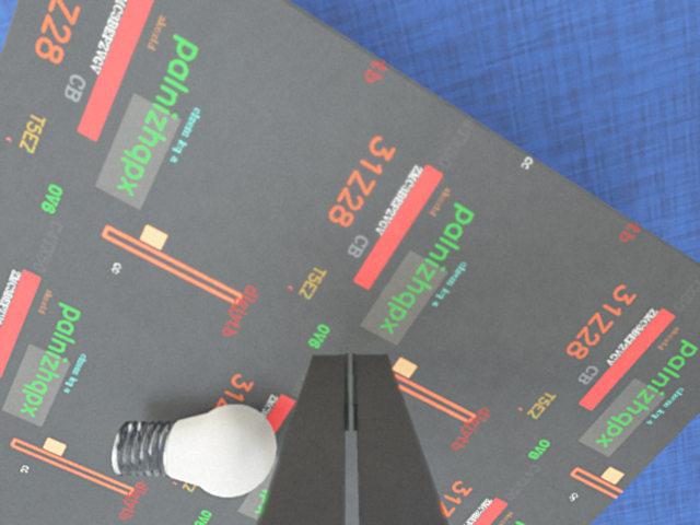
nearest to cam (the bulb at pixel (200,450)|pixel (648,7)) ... The bulb at pixel (200,450)
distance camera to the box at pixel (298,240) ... 10.6 centimeters
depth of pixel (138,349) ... 11.5 centimeters
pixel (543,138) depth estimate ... 17.2 centimeters
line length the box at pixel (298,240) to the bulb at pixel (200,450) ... 4.9 centimeters
